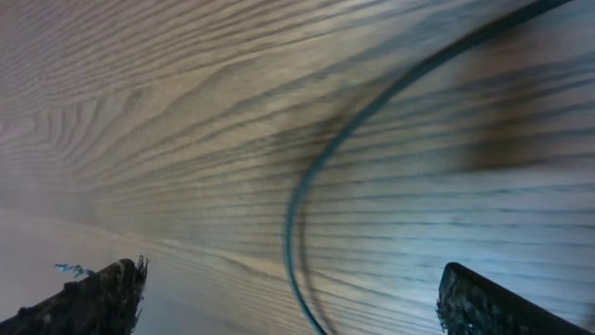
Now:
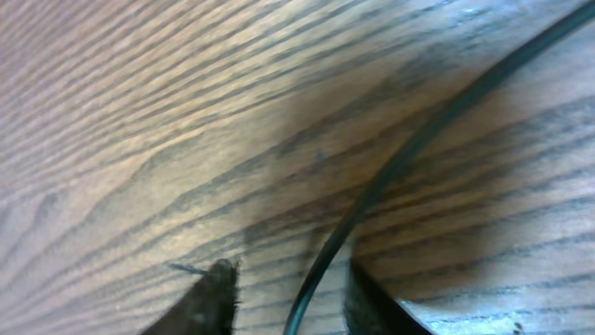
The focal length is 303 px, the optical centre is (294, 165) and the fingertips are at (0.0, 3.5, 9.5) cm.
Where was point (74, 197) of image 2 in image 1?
[156, 95]
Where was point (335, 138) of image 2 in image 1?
[356, 72]
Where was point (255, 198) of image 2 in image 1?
[292, 110]
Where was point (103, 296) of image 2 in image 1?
[172, 171]
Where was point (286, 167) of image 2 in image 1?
[319, 90]
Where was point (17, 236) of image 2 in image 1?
[109, 119]
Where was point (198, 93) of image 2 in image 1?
[259, 24]
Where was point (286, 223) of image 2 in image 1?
[313, 131]
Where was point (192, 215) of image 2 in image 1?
[244, 118]
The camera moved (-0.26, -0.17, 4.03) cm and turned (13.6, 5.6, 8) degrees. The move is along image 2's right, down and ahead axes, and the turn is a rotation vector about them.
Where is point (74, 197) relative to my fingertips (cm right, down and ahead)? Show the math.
Match in image 1: (156, 95)
Lens distortion: small
With the camera's turn undone = (156, 95) rotated by (-13.6, -5.6, -8) degrees = (118, 189)
Parallax in x = 118 - 74 = 44 px
Pixels from centre = 118 - 294 = -176 px
Depth = (focal length * move right - pixels from centre * move ahead) / parallax = (303 * (-0.26) - (-176) * 4.03) / 44 = (-78.78 - (-709.28)) / 44 = 630.5 / 44 = 14.3 cm
Right of the camera = (x - centre x) * depth / focal length = (74 - 294) * 14.3 / 303 = -10.4 cm
Down from the camera = (y - centre y) * depth / focal length = (197 - 165) * 14.3 / 303 = 1.5 cm
From the fingertips = (right, down, depth) - fingertips = (-10.4, 1.5, 14.3) - (0.0, 3.5, 9.5) = (-10.4, -2.0, 4.8) cm
If I closed now, would that point be between the fingertips? no
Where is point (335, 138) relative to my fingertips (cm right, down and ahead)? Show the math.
Match in image 1: (356, 72)
Lens distortion: small
With the camera's turn undone = (356, 72) rotated by (-13.6, -5.6, -8) degrees = (316, 142)
Parallax in x = 316 - 335 = -19 px
Pixels from centre = 316 - 294 = 22 px
Depth = (focal length * move right - pixels from centre * move ahead) / parallax = (303 * (-0.26) - 22 * 4.03) / (-19) = (-78.78 - 88.66) / (-19) = -167.44 / (-19) = 8.8 cm
Right of the camera = (x - centre x) * depth / focal length = (335 - 294) * 8.8 / 303 = 1.2 cm
Down from the camera = (y - centre y) * depth / focal length = (138 - 165) * 8.8 / 303 = -0.8 cm
From the fingertips = (right, down, depth) - fingertips = (1.2, -0.8, 8.8) - (0.0, 3.5, 9.5) = (1.2, -4.3, -0.7) cm
If I closed now, would that point be between the fingertips? no
